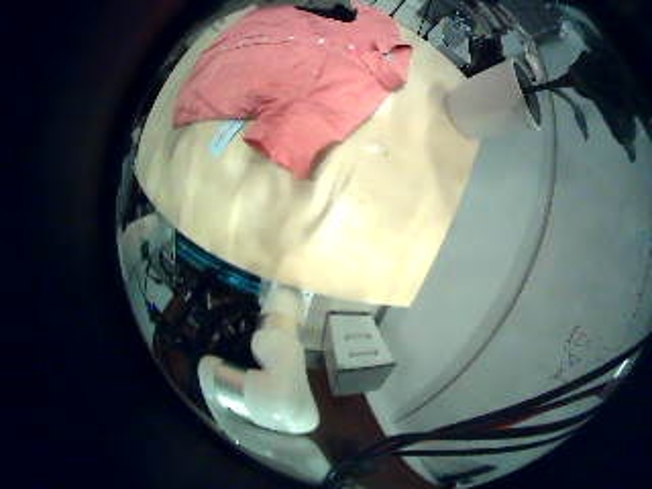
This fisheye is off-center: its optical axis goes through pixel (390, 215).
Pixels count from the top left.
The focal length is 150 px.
[request] depth from camera for the surface at x=467, y=176
I need it in cm.
[reply] Maybe 42.9 centimeters.
[request] Which is the far one, the small box at pixel x=363, y=351 or the surface at x=404, y=157?
[reply] It's the small box at pixel x=363, y=351.
[request] The surface at x=400, y=129 is how far from the camera (cm)?
[reply] About 31.9 centimeters.
[request] What's the distance from my viewpoint to the surface at x=386, y=151 (cm)?
[reply] Close to 31.7 centimeters.
[request] Work out how far the surface at x=432, y=219 is from the camera's viewpoint. I need it in cm.
[reply] Roughly 40.1 centimeters.
[request] Distance of the surface at x=418, y=259 from the lens (cm)?
[reply] About 40.7 centimeters.
